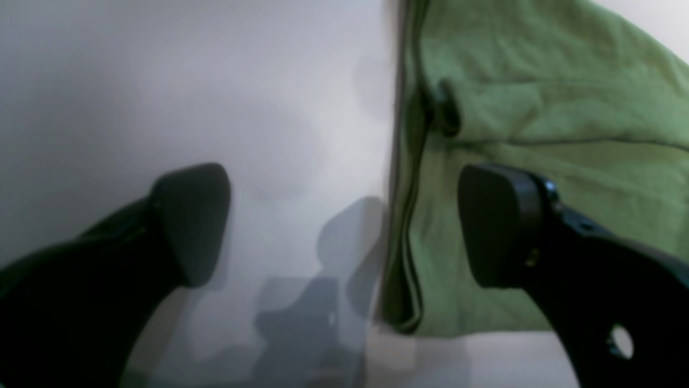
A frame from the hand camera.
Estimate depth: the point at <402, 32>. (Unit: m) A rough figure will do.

The depth is 0.16 metres.

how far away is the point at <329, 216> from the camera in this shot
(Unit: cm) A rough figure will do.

It's roughly 14 centimetres from the lens.

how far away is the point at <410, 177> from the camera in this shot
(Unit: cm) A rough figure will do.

That's 15 centimetres.

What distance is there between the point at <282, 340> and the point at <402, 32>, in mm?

168 millimetres or so.

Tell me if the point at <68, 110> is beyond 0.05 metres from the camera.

yes

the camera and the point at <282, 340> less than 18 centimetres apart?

yes

